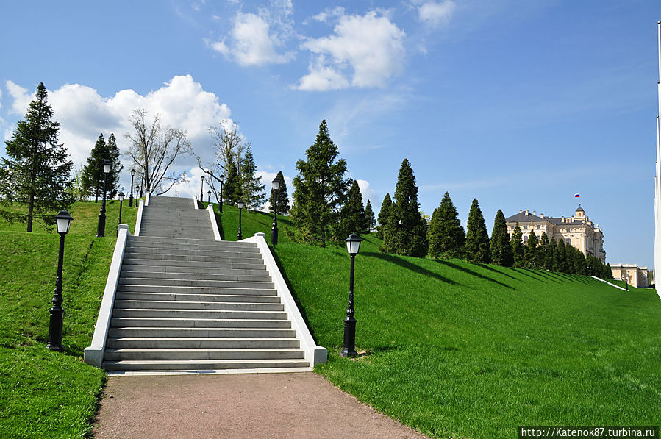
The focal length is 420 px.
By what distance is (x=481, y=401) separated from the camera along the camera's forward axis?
722cm

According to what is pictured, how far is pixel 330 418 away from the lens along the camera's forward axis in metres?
6.84

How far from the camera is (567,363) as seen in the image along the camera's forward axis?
34.8 ft

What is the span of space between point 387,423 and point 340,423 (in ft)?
2.40

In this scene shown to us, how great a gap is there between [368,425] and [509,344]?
802 cm

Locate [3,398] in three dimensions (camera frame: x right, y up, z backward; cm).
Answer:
(-478, -261, -620)

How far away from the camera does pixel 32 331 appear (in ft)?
32.9

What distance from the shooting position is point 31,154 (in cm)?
2670

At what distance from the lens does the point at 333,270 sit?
17688 mm

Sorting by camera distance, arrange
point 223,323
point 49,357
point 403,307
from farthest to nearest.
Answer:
point 403,307
point 223,323
point 49,357

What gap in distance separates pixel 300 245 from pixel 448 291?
7.27 m

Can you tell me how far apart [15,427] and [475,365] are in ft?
28.9

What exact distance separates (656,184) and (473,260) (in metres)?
19.1

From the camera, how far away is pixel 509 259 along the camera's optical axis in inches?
2142

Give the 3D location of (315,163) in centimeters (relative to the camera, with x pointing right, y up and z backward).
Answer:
(-84, 319, -2419)

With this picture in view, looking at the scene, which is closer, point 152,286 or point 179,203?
point 152,286

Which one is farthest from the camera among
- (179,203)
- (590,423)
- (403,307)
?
(179,203)

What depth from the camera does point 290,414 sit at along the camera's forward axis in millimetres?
6957

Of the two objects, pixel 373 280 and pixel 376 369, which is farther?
pixel 373 280

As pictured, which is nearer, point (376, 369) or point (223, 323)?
point (376, 369)

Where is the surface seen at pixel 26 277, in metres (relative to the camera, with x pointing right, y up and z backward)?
(-9.03, -1.72, -12.57)

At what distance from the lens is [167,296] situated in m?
12.9

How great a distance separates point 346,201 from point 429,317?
1084cm
